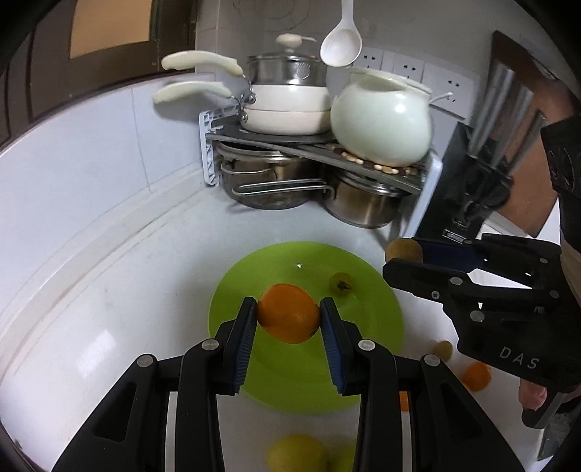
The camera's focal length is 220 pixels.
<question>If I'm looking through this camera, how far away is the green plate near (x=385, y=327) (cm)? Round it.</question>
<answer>23 centimeters.</answer>
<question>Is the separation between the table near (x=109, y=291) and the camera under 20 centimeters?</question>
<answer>No.</answer>
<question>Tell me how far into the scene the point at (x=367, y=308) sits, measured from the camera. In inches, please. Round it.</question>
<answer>10 inches.</answer>
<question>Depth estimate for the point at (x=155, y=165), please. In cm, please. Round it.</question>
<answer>33 centimeters.</answer>
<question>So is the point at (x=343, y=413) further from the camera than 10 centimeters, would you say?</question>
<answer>Yes.</answer>
